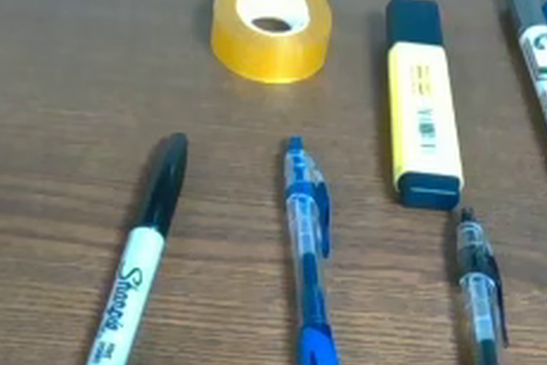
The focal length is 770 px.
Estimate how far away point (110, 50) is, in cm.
34.0
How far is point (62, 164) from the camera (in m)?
0.293
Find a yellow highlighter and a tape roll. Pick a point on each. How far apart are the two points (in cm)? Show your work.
Yellow highlighter: at (425, 141), depth ≈ 29.9 cm
Tape roll: at (273, 17), depth ≈ 35.0 cm
Offset in the image plane ≈ 8.4 cm
Depth offset = 35.0 - 29.9 = 5.1 cm
Straight-line distance = √(offset in the image plane² + depth offset²) = √(8.4² + 5.1²) = 9.8 cm
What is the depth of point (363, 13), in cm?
37.8
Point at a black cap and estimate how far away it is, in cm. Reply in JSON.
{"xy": [166, 171], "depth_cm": 28.3}
